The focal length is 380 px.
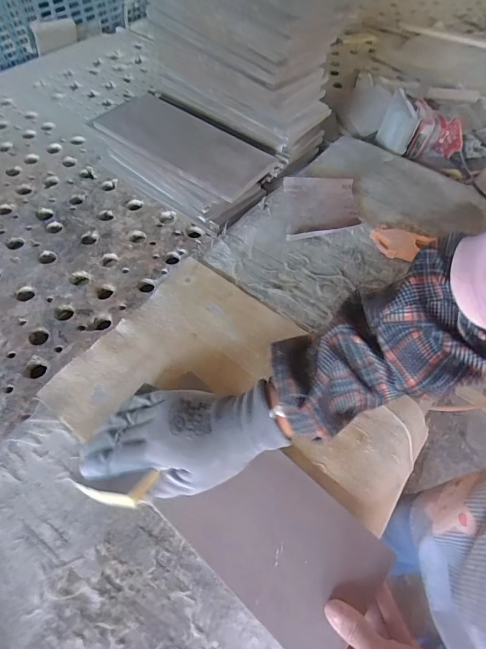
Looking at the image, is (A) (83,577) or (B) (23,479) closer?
(A) (83,577)

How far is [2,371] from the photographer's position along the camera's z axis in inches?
19.18

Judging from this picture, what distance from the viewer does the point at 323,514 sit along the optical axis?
36.9cm

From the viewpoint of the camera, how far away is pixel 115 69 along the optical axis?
92.2 centimetres

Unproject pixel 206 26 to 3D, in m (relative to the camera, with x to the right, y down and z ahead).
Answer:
(-0.056, -0.457, 0.586)

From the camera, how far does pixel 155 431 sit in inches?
13.67

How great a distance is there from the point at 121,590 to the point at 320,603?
17.4 centimetres

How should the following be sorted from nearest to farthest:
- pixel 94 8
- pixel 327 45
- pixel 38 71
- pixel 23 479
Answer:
pixel 23 479
pixel 327 45
pixel 38 71
pixel 94 8

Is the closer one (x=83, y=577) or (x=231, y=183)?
(x=83, y=577)

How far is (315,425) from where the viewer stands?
0.306 meters

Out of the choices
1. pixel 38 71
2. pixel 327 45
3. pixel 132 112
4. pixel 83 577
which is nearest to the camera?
pixel 83 577

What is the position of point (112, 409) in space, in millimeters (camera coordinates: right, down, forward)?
(-144, 94, 421)

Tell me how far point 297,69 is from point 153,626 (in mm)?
683

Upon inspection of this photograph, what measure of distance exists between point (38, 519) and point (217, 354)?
244 mm

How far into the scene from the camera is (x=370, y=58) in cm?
96.1

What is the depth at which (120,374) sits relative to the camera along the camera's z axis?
0.445 meters

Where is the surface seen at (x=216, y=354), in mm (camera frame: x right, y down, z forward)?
(-32, 36, 467)

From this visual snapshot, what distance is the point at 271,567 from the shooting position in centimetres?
34.3

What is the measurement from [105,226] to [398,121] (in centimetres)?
55.3

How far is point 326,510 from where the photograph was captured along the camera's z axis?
0.371 m

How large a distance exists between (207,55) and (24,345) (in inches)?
20.23

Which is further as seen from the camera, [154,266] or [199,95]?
[199,95]

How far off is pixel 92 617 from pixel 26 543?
0.089 m
